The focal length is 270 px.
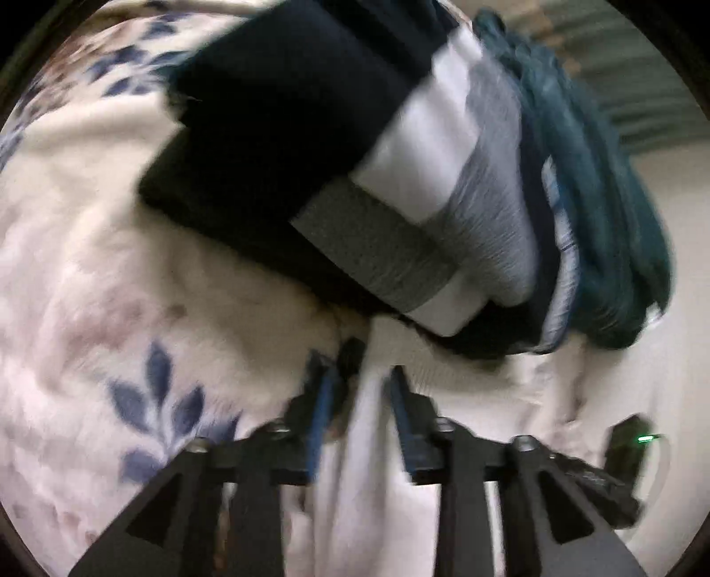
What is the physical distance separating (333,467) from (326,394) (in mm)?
43

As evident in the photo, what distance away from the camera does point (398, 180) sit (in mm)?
71

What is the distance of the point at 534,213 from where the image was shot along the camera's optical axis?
10.5 cm

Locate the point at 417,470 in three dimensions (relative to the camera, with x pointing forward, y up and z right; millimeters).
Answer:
(68, -49, 18)

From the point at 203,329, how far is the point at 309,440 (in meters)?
0.087

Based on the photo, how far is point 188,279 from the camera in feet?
0.403

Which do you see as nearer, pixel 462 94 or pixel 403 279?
pixel 462 94

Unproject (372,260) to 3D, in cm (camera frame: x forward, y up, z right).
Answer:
(10.3, 1.7, 0.6)

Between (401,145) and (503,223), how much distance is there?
4.8 centimetres

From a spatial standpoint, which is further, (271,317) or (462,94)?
(271,317)

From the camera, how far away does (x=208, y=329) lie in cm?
12.6

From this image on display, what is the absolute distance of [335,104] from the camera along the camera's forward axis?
55 mm

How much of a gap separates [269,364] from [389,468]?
0.083m

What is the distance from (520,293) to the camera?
0.105 m

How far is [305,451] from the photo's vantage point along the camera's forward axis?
0.072 meters

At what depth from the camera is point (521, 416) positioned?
0.574 ft

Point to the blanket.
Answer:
(89,266)

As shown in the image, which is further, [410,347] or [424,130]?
[410,347]
